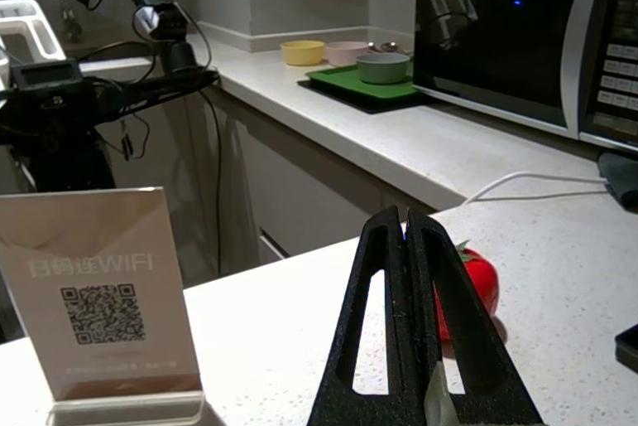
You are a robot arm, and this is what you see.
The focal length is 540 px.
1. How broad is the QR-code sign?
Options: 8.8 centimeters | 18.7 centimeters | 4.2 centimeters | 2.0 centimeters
4.2 centimeters
